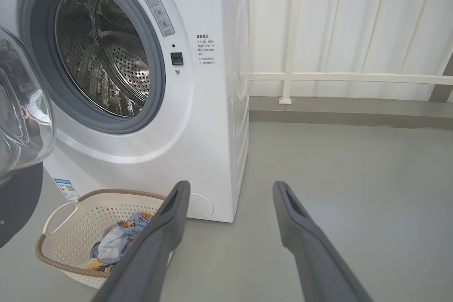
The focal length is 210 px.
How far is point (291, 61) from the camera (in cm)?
107.3
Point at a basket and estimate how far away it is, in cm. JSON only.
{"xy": [106, 207], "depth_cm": 58.6}
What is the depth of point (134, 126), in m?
0.485
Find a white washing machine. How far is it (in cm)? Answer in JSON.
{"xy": [182, 125], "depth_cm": 44.5}
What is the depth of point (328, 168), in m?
0.793
